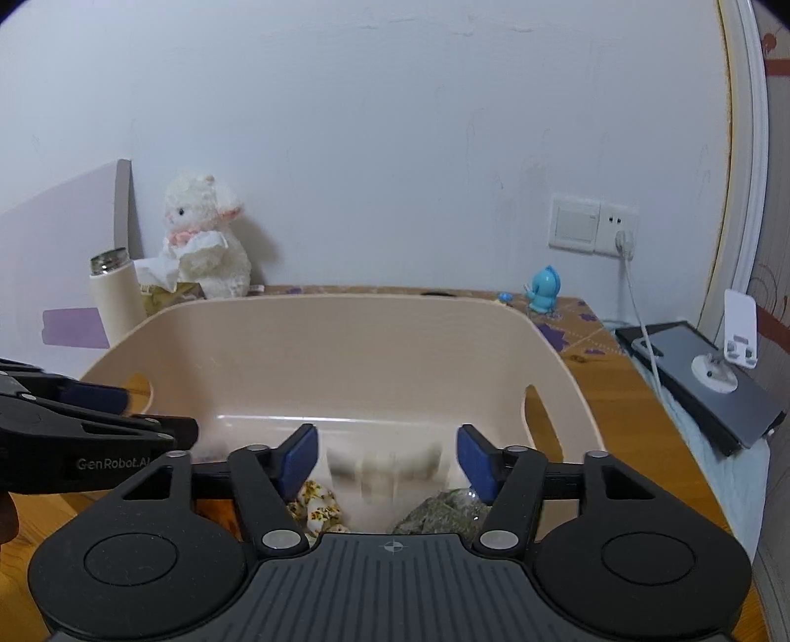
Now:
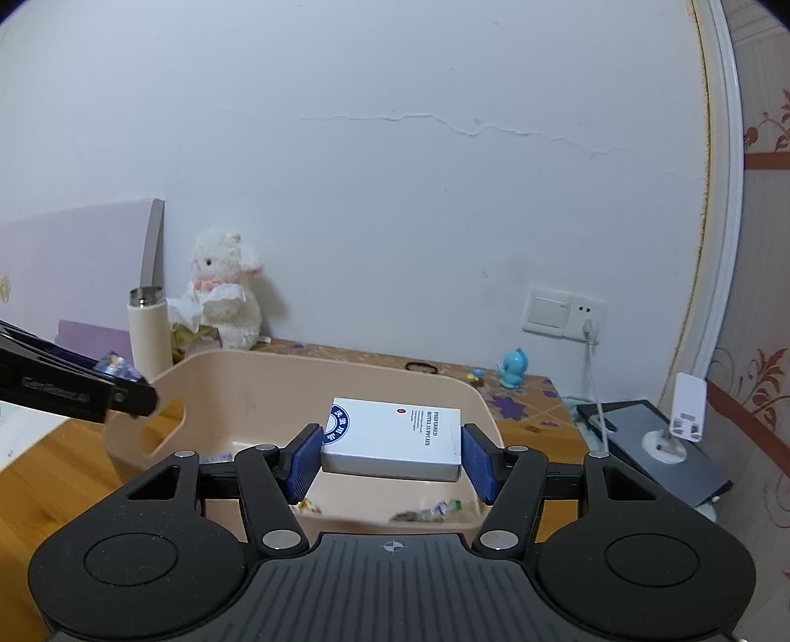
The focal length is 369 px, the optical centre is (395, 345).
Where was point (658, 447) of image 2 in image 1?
[708, 374]
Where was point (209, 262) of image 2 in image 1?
[181, 212]
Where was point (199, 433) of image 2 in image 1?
[175, 411]
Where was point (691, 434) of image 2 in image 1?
[746, 359]
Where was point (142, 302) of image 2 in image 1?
[105, 268]
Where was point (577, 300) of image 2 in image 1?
[606, 210]
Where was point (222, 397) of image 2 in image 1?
[198, 362]
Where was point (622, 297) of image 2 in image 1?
[654, 206]
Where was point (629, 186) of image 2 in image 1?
[650, 85]
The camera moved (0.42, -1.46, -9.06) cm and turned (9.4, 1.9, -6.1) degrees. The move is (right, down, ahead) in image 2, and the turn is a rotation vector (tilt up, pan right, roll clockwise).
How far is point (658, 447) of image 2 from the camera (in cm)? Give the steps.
In image 1: (708, 374)
Lens distortion: too large to triangulate
Depth by eye ≈ 51.0 cm
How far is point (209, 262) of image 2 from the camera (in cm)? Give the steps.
In image 1: (181, 212)
Lens distortion: too large to triangulate
Depth by eye ≈ 57.9 cm
